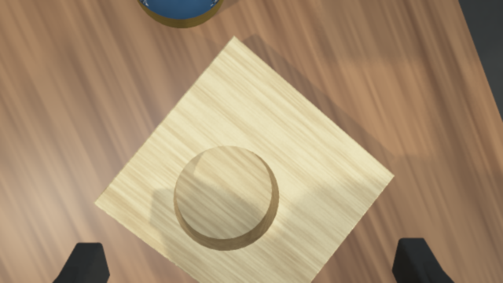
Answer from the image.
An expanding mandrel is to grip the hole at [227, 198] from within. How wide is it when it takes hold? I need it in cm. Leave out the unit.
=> 4.3
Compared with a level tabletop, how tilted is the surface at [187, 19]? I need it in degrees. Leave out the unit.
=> 89
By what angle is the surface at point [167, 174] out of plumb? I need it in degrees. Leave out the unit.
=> 90
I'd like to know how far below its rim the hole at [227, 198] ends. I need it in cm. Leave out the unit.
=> 1.6
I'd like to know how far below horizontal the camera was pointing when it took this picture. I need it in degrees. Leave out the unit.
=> 82
